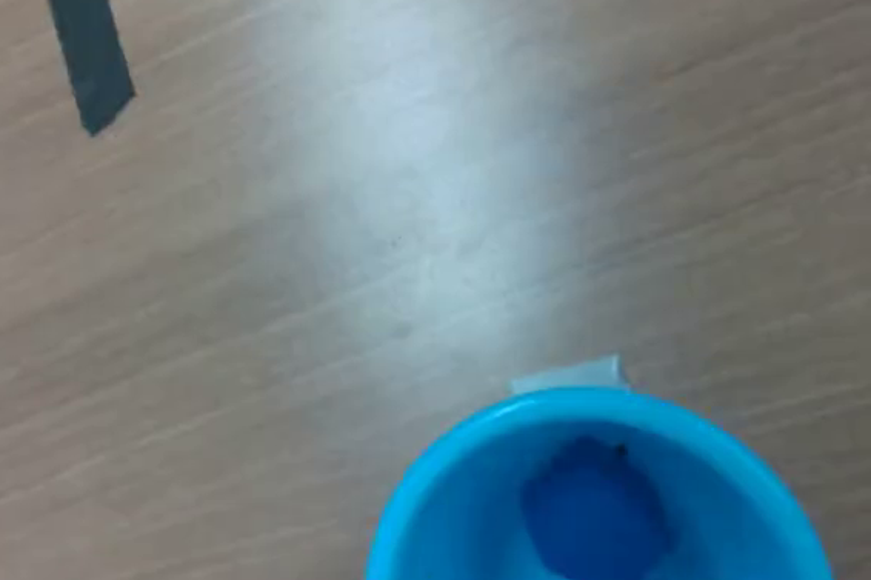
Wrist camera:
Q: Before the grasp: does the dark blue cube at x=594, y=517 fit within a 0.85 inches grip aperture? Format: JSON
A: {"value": false}
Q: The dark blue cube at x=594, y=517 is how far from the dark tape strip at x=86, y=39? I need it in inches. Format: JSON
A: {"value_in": 9.6}
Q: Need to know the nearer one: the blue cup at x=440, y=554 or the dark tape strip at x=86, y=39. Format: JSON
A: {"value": "blue cup"}
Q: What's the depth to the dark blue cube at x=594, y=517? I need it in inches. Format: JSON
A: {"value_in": 10.1}
